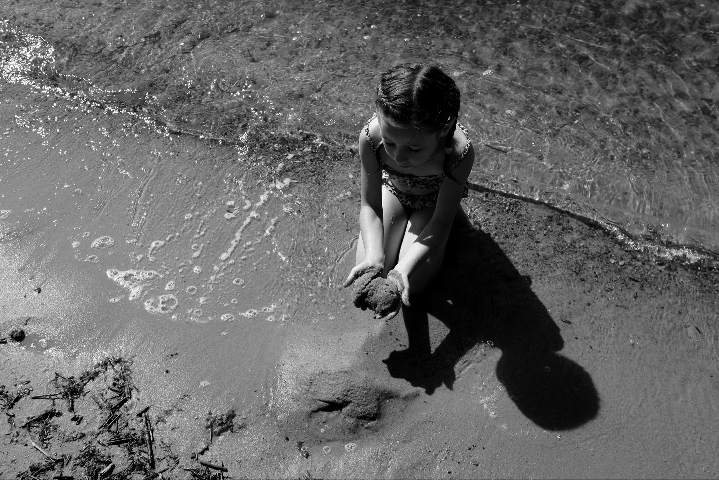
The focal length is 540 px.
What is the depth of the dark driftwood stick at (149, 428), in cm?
258.6
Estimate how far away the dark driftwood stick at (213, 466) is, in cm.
246.5
